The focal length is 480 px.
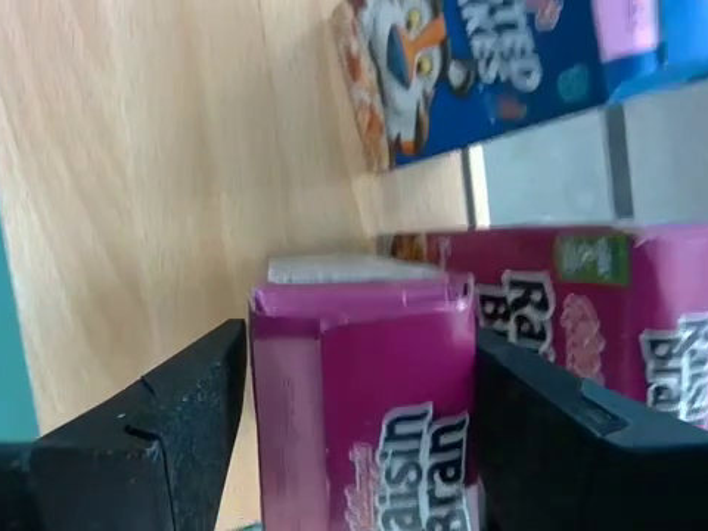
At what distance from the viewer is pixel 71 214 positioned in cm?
17.6

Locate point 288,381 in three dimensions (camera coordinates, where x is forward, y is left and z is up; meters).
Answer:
(0.084, 0.012, -0.021)

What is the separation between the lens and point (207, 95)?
7.69 inches

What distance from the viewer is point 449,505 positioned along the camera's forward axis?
9.1 centimetres

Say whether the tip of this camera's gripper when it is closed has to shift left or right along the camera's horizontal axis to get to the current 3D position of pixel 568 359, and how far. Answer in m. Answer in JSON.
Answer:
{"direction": "right", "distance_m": 0.054}

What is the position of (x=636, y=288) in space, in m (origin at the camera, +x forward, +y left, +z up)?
(0.110, -0.062, -0.005)

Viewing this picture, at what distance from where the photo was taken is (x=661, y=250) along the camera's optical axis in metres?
0.109

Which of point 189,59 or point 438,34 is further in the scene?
point 189,59

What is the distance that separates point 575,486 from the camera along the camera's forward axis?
0.216ft

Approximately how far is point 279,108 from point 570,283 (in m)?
0.140

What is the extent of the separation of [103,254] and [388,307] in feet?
0.463

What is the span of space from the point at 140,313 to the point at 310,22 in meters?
0.146

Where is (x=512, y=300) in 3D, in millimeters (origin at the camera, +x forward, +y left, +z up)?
(142, -45, -10)

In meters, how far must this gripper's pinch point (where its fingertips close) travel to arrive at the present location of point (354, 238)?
0.115

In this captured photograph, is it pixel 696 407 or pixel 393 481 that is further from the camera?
pixel 696 407

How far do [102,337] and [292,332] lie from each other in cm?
13.2

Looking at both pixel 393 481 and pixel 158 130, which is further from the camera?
pixel 158 130

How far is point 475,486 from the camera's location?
92 millimetres

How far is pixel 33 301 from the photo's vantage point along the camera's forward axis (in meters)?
0.170

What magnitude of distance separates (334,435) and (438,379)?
0.021m

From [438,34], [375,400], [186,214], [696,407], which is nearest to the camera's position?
[375,400]

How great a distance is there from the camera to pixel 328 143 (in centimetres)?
21.5

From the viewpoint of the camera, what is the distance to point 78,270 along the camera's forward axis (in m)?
0.177

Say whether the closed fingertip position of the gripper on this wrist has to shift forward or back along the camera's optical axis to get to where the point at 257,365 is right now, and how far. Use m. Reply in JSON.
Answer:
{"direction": "back", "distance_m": 0.025}

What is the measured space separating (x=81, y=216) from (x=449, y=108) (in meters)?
0.141

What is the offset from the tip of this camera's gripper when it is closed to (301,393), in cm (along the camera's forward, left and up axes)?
(-2.6, 1.0, -0.4)

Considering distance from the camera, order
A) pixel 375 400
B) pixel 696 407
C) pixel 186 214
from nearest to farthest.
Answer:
pixel 375 400 → pixel 696 407 → pixel 186 214
